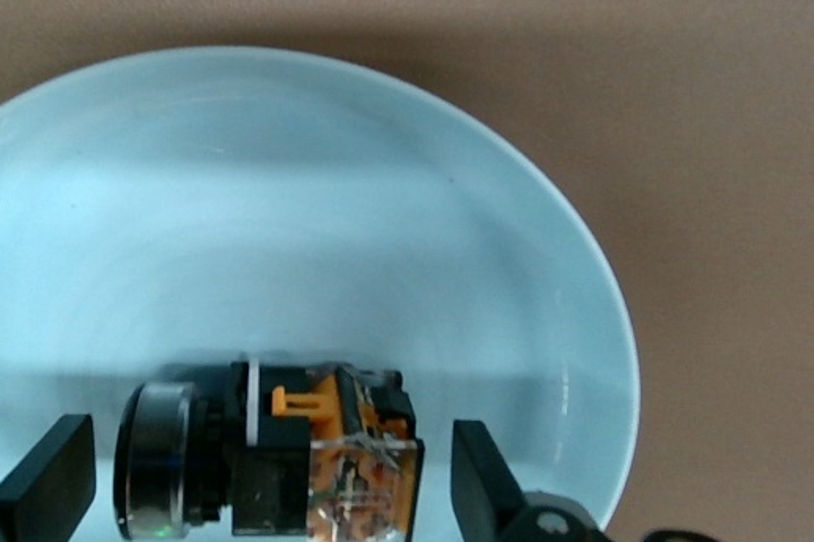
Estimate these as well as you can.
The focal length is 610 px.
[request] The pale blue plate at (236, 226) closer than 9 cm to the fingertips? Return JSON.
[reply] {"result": true}
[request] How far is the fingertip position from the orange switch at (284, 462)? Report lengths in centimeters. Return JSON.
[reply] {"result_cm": 3.4}
